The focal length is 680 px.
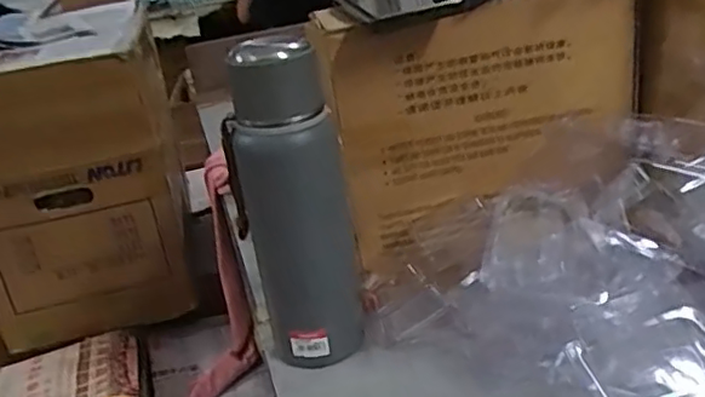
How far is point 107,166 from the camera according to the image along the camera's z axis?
110.7 centimetres

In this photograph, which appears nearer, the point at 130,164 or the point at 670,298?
the point at 670,298

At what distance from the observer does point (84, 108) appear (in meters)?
1.058

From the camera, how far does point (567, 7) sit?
58.5 cm

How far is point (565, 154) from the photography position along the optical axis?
2.015 feet

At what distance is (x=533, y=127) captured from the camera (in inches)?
24.70

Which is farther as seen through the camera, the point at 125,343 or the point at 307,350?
the point at 125,343

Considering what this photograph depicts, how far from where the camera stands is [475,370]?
545mm

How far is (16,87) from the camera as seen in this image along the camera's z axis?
1026mm

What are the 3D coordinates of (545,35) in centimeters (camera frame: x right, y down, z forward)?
(16.8, -14.1, 59.2)

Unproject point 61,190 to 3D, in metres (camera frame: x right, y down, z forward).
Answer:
(-0.469, -0.013, 1.098)

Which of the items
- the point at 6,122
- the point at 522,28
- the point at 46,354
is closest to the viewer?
the point at 522,28

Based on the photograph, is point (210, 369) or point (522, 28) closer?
point (522, 28)

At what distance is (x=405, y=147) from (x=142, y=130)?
0.638 metres

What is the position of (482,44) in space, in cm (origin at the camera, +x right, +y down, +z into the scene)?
(11.1, -13.2, 58.2)

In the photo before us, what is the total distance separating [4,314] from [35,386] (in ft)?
0.512

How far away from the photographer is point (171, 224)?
116.2 centimetres

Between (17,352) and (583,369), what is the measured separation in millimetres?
1059

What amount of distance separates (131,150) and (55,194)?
138 mm

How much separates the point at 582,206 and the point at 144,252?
2.621 ft

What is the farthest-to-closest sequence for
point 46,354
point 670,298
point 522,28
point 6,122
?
point 46,354 → point 6,122 → point 522,28 → point 670,298

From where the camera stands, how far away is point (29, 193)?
109.7 cm

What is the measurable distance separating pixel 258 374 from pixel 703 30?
86.4 cm
